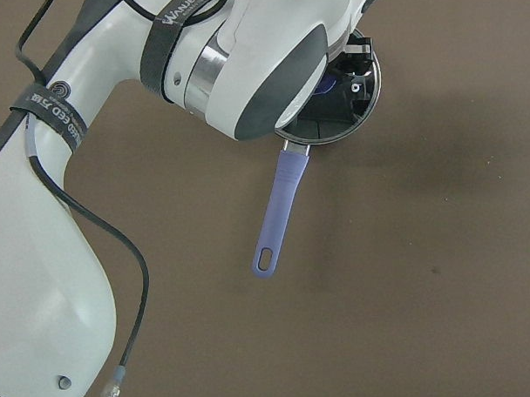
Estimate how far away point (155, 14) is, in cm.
42.9
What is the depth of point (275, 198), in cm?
75.2
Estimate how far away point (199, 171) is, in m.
0.848
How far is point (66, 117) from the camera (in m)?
0.421
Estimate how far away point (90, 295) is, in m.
0.368
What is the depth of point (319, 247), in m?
0.841
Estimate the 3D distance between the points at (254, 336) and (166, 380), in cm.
13.2
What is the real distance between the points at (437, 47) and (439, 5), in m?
0.062
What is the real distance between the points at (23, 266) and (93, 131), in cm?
52.6
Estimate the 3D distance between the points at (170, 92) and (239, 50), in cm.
7.1
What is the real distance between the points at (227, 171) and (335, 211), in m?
0.162
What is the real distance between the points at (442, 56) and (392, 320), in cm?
38.2
